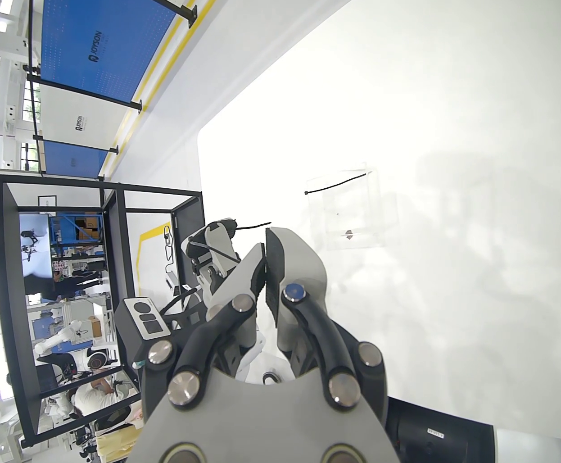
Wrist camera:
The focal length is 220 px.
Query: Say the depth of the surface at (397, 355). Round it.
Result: Approximately 30 cm.
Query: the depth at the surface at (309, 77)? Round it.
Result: Approximately 37 cm.
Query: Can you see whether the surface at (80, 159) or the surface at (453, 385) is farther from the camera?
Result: The surface at (80, 159).
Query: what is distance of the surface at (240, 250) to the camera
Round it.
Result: Approximately 52 cm.
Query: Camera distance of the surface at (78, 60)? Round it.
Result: Approximately 181 cm.
